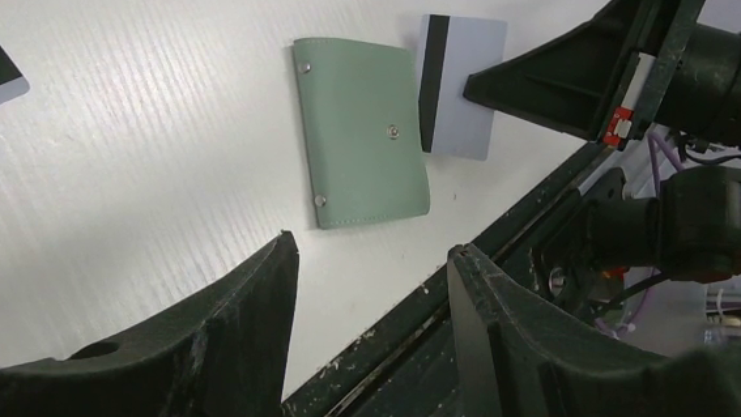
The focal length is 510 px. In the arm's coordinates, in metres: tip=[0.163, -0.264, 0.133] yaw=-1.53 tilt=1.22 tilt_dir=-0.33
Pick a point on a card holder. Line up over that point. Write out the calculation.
Card holder: pixel (357, 86)
Spot straight below the gripper: (204, 267)
Offset right in the picture ≈ 0.072 m
Offset up in the picture ≈ 0.101 m
Picture right, in the arm's axes = (cos(yaw), sin(yaw)) = (cos(-1.53), sin(-1.53)) = (0.041, -0.999)
Picture up, in the arm's axes = (-sin(yaw), cos(yaw)) = (0.999, 0.041)
Move = offset right × picture right + offset up × picture up = 0.072 × (0.041, -0.999) + 0.101 × (0.999, 0.041) = (0.104, -0.068) m
Goal = tip + move = (0.163, -0.264) + (0.104, -0.068) = (0.267, -0.332) m
Length of the move = √(0.104² + (-0.068)²) = 0.124 m
Lined up before moving (within 0.02 m)? 0.124 ≥ 0.02, so no
